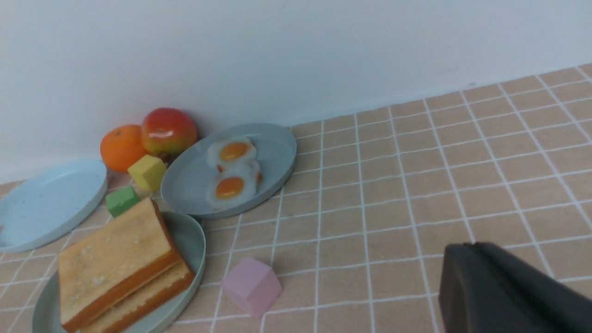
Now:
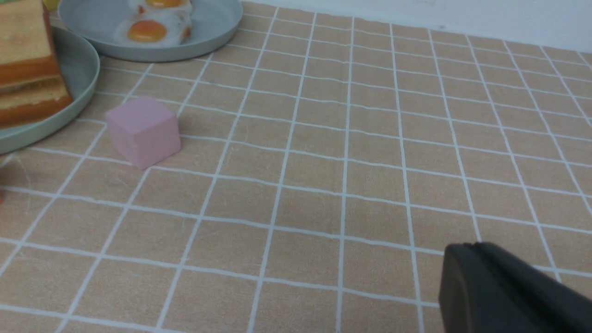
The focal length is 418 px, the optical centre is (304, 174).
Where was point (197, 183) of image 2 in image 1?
[303, 318]
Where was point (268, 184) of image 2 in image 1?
[360, 303]
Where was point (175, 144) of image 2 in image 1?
[277, 288]
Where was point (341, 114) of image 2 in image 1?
[403, 210]
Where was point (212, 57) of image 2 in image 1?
[283, 191]
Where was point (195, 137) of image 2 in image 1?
[290, 273]
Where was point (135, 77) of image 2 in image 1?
[232, 231]
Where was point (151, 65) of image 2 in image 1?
[241, 216]
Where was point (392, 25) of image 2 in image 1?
[425, 99]
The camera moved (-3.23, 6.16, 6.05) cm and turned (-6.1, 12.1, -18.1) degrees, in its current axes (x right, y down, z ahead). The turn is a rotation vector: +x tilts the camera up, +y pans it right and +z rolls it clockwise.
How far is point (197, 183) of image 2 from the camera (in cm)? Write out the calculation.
Same point in image 1: (303, 318)
Lens distortion: small
Without the rotation = (303, 318) rotated by (6.1, -12.1, 18.1) degrees = (178, 253)
Shift in y = 253 - 183 = 70 px
Pixels from centre = 253 - 174 = 79 px
Depth = (focal length * move down - pixels from centre * move ahead) / shift = (418 * 6.16 - 79 * 6.05) / 70 = (2574.88 - 477.95) / 70 = 2096.93 / 70 = 30.0 cm
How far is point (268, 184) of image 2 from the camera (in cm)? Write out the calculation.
Same point in image 1: (360, 303)
Lens distortion: small
Without the rotation = (360, 303) rotated by (6.1, -12.1, 18.1) degrees = (237, 254)
Shift in y = 254 - 184 = 70 px
Pixels from centre = 254 - 174 = 80 px
Depth = (focal length * move down - pixels from centre * move ahead) / shift = (418 * 6.16 - 80 * 6.05) / 70 = (2574.88 - 484) / 70 = 2090.88 / 70 = 29.9 cm
